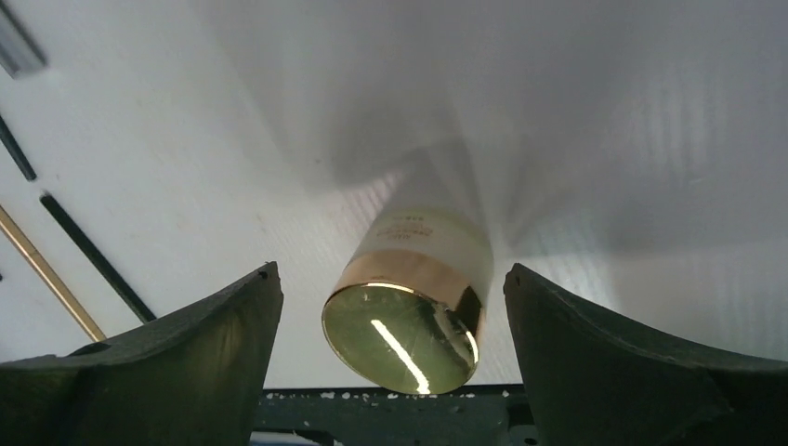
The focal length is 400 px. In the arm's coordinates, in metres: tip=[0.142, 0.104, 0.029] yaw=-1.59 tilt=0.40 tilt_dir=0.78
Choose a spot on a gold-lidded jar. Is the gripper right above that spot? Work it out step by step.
Gold-lidded jar: pixel (410, 297)
Going straight down, the gripper lands at: (393, 268)
Error right in the picture ≈ 0.013 m
Error up in the picture ≈ 0.012 m (measured in the arm's xy plane; from this camera angle, the point appears below the landing spot)
Picture right, in the arm's axes = (cos(yaw), sin(yaw)) = (cos(-1.59), sin(-1.59)) = (-0.019, -1.000)
Picture up, in the arm's axes = (-sin(yaw), cos(yaw)) = (1.000, -0.019)
Move = error right × picture right + error up × picture up = 0.013 × (-0.019, -1.000) + 0.012 × (1.000, -0.019) = (0.012, -0.013) m
New position = tip + move = (0.142, 0.104) + (0.012, -0.013) = (0.154, 0.091) m
Distance to move = √(0.012² + (-0.013)²) = 0.018 m
Lined up (within 0.02 m)? 0.018 < 0.02, so yes
